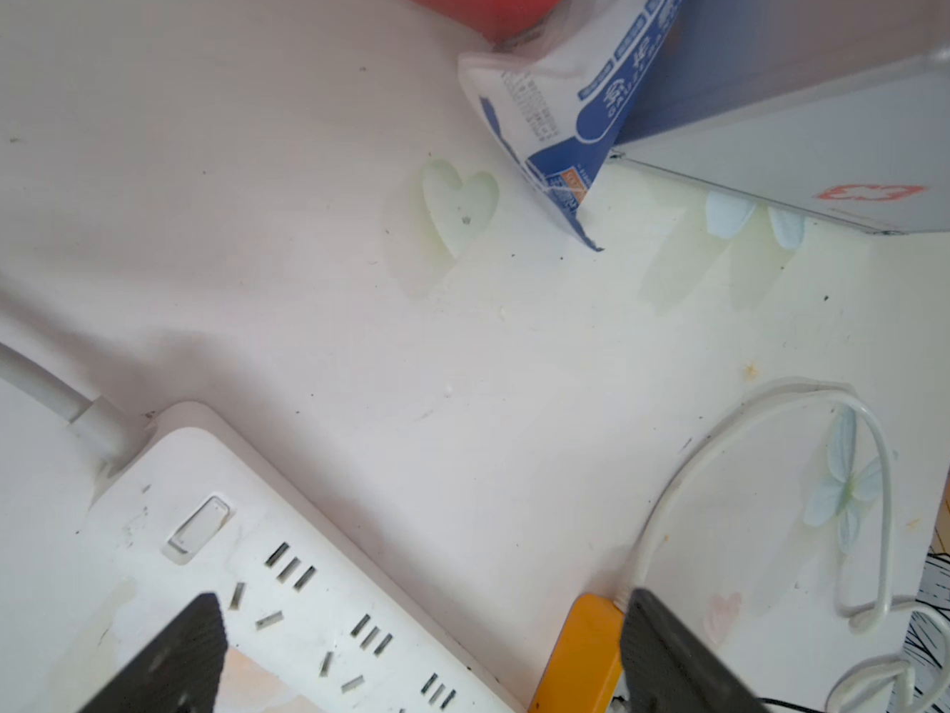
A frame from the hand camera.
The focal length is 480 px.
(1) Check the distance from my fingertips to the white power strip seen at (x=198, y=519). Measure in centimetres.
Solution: 8.0 cm in a straight line.
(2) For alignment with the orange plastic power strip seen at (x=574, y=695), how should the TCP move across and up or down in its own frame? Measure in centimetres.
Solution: It's 6.9 cm right and 15.2 cm down in the gripper's frame.
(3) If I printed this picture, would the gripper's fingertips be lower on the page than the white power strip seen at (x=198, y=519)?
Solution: Yes.
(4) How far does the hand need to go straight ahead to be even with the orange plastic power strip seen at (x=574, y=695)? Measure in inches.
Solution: I'd say 2.8 in.
